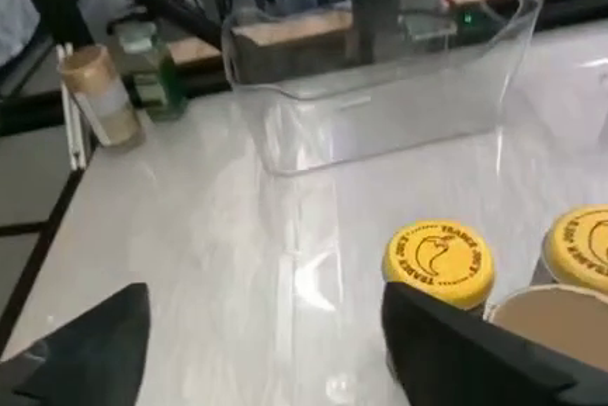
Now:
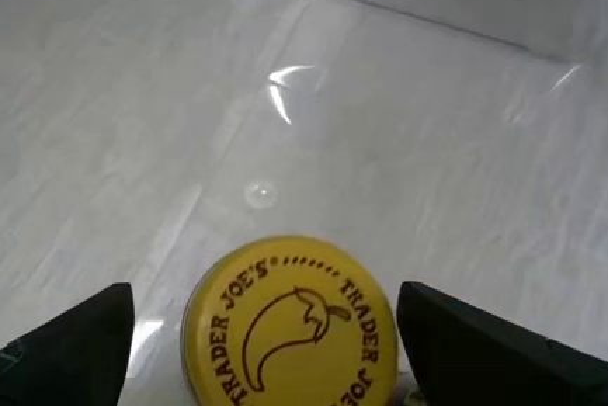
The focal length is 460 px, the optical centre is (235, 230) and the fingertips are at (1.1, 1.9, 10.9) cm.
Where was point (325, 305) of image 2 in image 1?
[440, 238]
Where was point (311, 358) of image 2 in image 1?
[449, 256]
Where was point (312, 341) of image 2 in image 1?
[445, 251]
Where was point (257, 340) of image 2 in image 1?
[422, 259]
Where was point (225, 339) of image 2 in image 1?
[409, 265]
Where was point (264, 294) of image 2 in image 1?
[413, 245]
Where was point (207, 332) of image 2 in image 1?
[399, 266]
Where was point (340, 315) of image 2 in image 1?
[449, 238]
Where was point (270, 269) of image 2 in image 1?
[408, 237]
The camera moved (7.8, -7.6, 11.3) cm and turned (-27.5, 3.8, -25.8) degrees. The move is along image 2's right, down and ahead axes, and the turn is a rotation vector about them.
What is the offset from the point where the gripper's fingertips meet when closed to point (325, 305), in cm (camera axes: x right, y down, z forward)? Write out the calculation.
Match in image 1: (440, 238)
Lens distortion: small
Without the rotation = (440, 238) rotated by (27.5, -3.8, 25.8) degrees = (442, 103)
Parallax in y = 103 - 305 = -202 px
Pixels from centre = 103 - 230 = -127 px
Depth = (focal length * move down - pixels from centre * move ahead) / parallax = (460 * (-7.6) - (-127) * 11.3) / (-202) = (-3496 - (-1435.1)) / (-202) = -2060.9 / (-202) = 10.2 cm
Right of the camera = (x - centre x) * depth / focal length = (325 - 235) * 10.2 / 460 = 2.0 cm
Down from the camera = (y - centre y) * depth / focal length = (305 - 230) * 10.2 / 460 = 1.7 cm
From the fingertips = (right, down, depth) - fingertips = (2.0, 1.7, 10.2) - (1.1, 1.9, 10.9) = (0.9, -0.2, -0.7) cm
Between the fingers? yes
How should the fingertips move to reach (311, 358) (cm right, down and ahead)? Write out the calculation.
Match in image 1: (449, 256)
Lens distortion: small
Without the rotation = (449, 256) rotated by (27.5, -3.8, 25.8) degrees = (438, 124)
Parallax in y = 124 - 358 = -234 px
Pixels from centre = 124 - 230 = -106 px
Depth = (focal length * move down - pixels from centre * move ahead) / parallax = (460 * (-7.6) - (-106) * 11.3) / (-234) = (-3496 - (-1197.8)) / (-234) = -2298.2 / (-234) = 9.8 cm
Right of the camera = (x - centre x) * depth / focal length = (311 - 235) * 9.8 / 460 = 1.6 cm
Down from the camera = (y - centre y) * depth / focal length = (358 - 230) * 9.8 / 460 = 2.7 cm
From the fingertips = (right, down, depth) - fingertips = (1.6, 2.7, 9.8) - (1.1, 1.9, 10.9) = (0.5, 0.8, -1.1) cm
Between the fingers? yes
